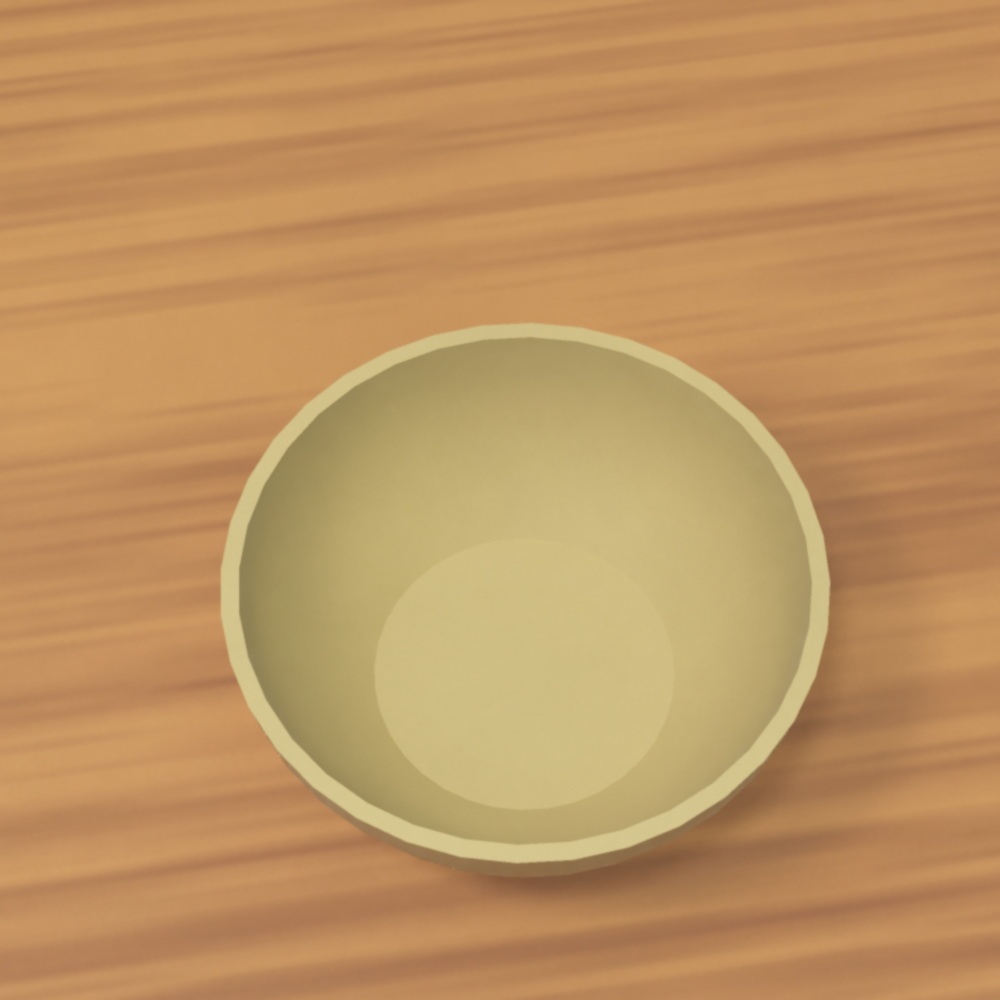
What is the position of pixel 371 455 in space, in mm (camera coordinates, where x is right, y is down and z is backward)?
(-23, -8, -418)

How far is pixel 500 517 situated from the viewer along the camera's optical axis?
431 mm

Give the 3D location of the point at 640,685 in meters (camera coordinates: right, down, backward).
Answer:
(0.026, 0.034, -0.416)

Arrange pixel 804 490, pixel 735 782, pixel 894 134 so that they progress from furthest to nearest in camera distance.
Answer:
pixel 894 134
pixel 804 490
pixel 735 782

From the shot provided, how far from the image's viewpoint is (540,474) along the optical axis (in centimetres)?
42.9

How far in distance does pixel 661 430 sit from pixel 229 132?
12.9 centimetres

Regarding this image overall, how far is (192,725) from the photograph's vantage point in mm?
417

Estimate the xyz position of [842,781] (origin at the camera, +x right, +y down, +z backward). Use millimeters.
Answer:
(61, 50, -411)

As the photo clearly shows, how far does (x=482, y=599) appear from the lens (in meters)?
0.425

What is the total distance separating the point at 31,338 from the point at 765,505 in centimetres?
15.5

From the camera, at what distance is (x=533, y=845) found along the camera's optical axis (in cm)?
36.2

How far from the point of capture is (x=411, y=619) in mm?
423

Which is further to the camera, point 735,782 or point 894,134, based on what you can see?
point 894,134

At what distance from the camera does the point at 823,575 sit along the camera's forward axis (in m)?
0.385

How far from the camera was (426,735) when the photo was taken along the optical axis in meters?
0.412

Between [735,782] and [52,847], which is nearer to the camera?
[735,782]

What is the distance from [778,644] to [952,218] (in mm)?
121

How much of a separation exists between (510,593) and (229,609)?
0.209 feet

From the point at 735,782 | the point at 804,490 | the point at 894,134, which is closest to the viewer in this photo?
the point at 735,782

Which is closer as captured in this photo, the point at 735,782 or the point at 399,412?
the point at 735,782

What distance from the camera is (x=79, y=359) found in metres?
0.458

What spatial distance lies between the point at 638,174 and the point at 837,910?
6.45 inches

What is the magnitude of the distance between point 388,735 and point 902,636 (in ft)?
0.319
